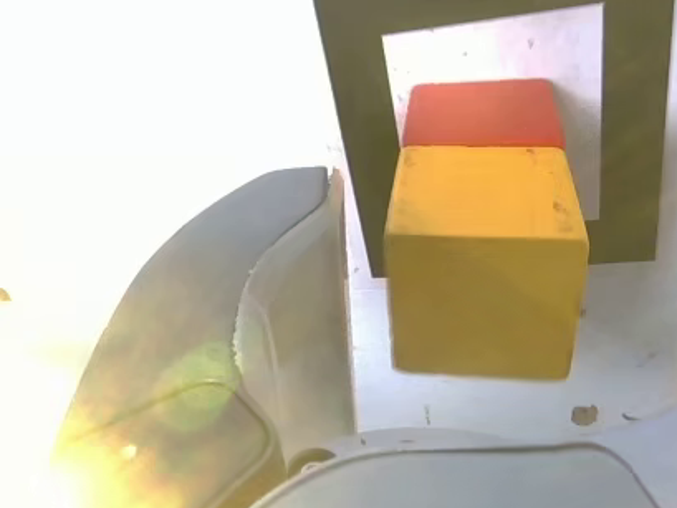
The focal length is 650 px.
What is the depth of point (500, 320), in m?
0.142
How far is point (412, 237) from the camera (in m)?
0.133
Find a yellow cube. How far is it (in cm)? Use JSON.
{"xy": [485, 235], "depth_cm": 13.1}
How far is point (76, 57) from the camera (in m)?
0.210
